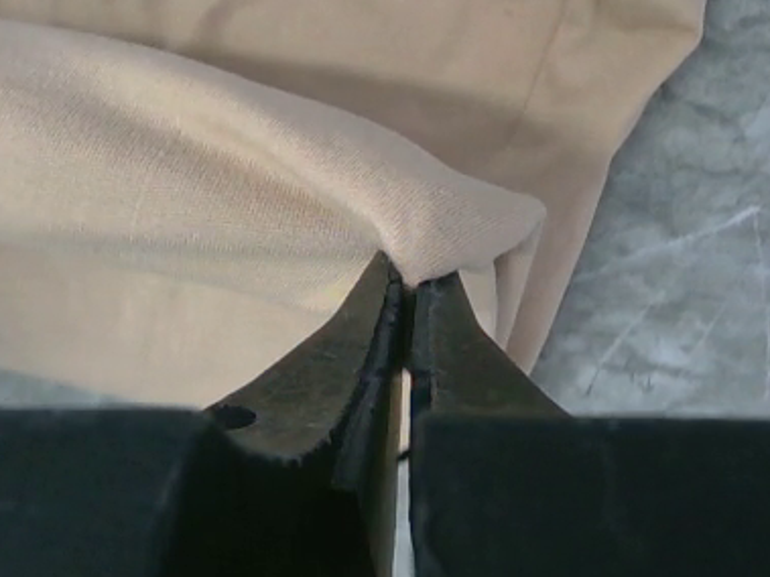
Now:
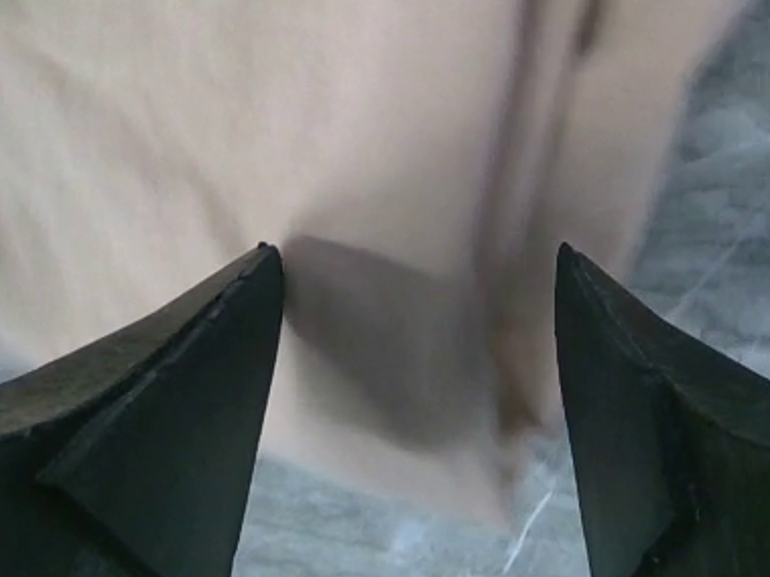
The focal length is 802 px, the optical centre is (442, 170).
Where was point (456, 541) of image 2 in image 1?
hidden
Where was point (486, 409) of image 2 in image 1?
hidden
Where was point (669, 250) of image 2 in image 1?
[608, 310]
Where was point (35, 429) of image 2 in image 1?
on the gripper
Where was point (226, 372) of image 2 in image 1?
on the gripper
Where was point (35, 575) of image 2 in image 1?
on the gripper
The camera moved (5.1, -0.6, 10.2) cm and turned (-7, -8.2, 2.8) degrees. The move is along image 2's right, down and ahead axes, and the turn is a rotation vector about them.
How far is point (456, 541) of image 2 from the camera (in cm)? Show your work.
Same point in image 1: hidden, so can't triangulate
Depth ≈ 21.2 cm
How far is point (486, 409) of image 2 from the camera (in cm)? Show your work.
Same point in image 1: hidden, so can't triangulate
Depth ≈ 16.5 cm
